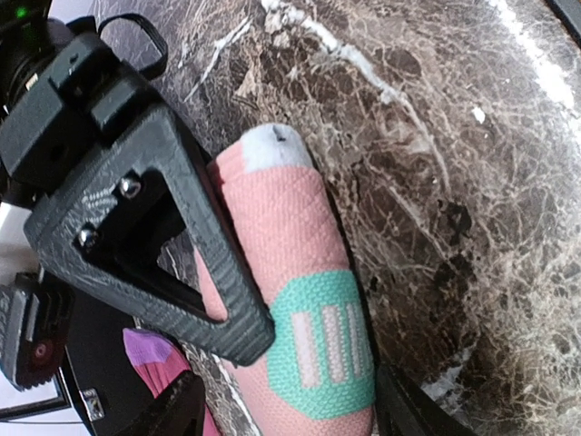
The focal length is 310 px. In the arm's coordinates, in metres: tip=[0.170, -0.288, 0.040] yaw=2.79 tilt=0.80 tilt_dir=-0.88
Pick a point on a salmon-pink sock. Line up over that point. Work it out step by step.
Salmon-pink sock: at (310, 386)
Where the gripper would land: (290, 384)
Offset right in the picture ≈ 0.012 m
Offset up in the picture ≈ 0.007 m
Picture right, in the arm's axes = (cos(yaw), sin(yaw)) = (cos(2.79), sin(2.79)) = (-0.939, 0.344)
Picture up, in the arm's axes = (-sin(yaw), cos(yaw)) = (-0.344, -0.939)
Move = offset right × picture right + offset up × picture up = 0.012 × (-0.939, 0.344) + 0.007 × (-0.344, -0.939) = (-0.014, -0.002) m
Goal = tip + move = (0.170, -0.288) + (-0.014, -0.002) = (0.156, -0.290) m
Length of the move = √((-0.014)² + (-0.002)²) = 0.014 m
Lined up before moving (within 0.02 m)? 0.014 < 0.02, so yes
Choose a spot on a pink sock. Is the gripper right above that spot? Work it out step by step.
Pink sock: at (158, 362)
Where the gripper would land: (290, 384)
Offset right in the picture ≈ -0.166 m
Offset up in the picture ≈ -0.070 m, after correcting for the viewing angle (in raw pixels, the point is above the landing spot)
Picture right, in the arm's axes = (cos(yaw), sin(yaw)) = (cos(2.79), sin(2.79)) = (-0.939, 0.344)
Picture up, in the arm's axes = (-sin(yaw), cos(yaw)) = (-0.344, -0.939)
Move = offset right × picture right + offset up × picture up = -0.166 × (-0.939, 0.344) + (-0.070) × (-0.344, -0.939) = (0.180, 0.009) m
Goal = tip + move = (0.170, -0.288) + (0.180, 0.009) = (0.350, -0.279) m
Length of the move = √(0.180² + 0.009²) = 0.180 m
Lined up (within 0.02 m)? 0.180 ≥ 0.02, so no
